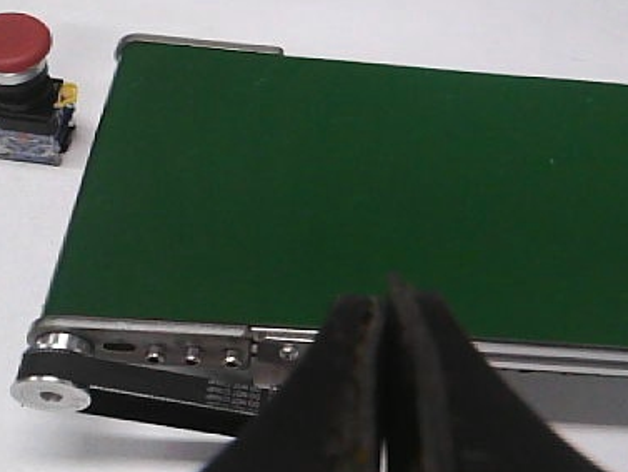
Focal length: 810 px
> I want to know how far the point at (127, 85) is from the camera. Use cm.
approx. 38.4 cm
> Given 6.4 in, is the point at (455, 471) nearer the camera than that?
yes
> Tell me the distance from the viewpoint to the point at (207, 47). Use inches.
approx. 15.8 in
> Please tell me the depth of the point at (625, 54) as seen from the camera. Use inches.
approx. 20.4 in
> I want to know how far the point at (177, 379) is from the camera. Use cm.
approx. 31.6 cm
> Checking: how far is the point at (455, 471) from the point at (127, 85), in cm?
approx. 33.8 cm
